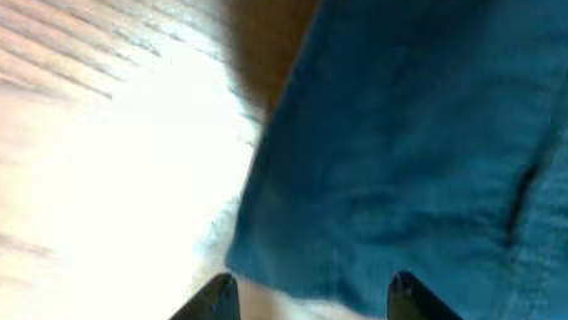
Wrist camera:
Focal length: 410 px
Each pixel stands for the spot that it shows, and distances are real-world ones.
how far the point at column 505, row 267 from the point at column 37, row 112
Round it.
0.19 meters.
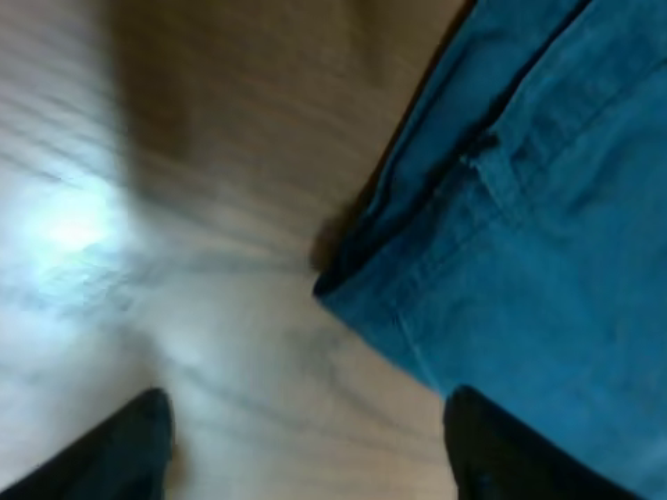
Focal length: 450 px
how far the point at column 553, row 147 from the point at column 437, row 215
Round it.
0.05 meters.
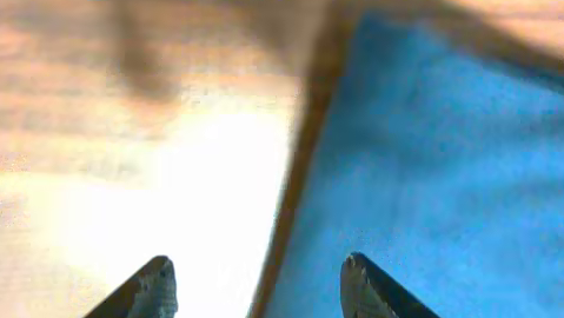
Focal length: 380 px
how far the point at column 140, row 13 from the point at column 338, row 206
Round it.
0.10 meters.
